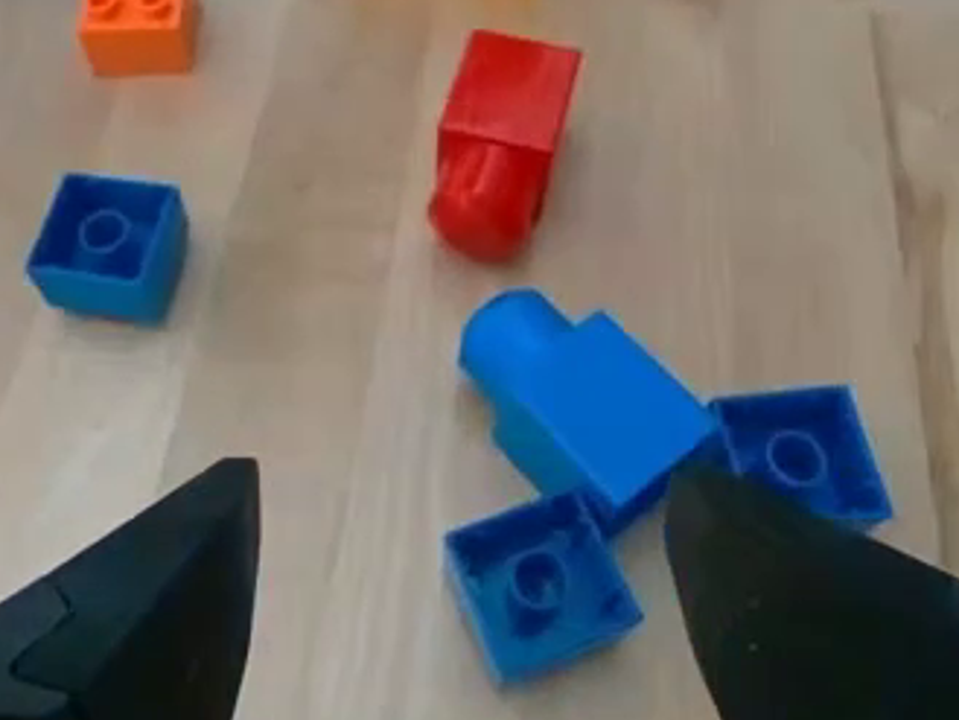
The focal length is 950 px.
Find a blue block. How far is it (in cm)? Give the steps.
Position in the image: (537, 581)
Edge pixels: (505, 513), (574, 658)
Apparent size = √((574 − 505)² + (658 − 513)²) = 161 px
Physical size ≈ 3.3 cm
Distance from the camera = focal length × physical size / apparent size = 950 × 3.3 / 161 = 19.5 cm
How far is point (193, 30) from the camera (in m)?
0.30
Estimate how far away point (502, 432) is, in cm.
22.9
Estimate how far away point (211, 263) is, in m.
0.27
